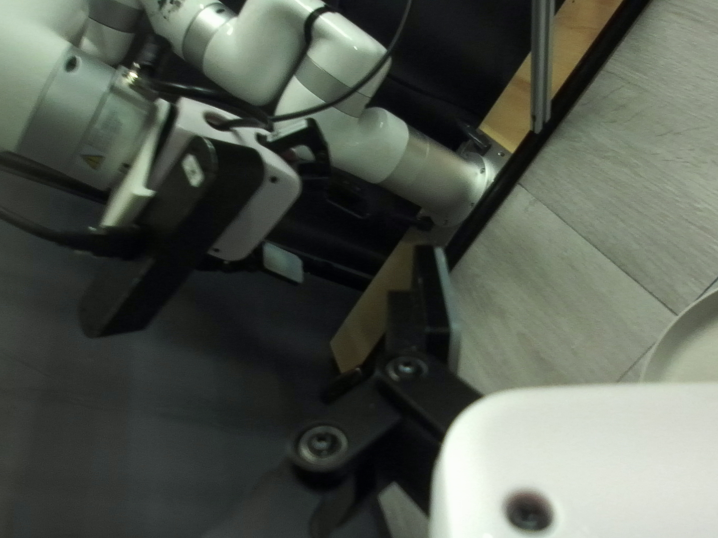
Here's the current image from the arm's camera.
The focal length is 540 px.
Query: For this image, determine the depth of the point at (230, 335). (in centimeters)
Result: 94.8
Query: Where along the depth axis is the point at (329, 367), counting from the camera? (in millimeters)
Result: 1013
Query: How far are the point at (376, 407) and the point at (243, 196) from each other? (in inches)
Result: 8.7
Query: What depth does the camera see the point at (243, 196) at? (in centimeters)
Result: 30.4
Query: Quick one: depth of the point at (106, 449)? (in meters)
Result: 0.687
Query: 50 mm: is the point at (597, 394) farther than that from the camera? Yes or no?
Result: Yes
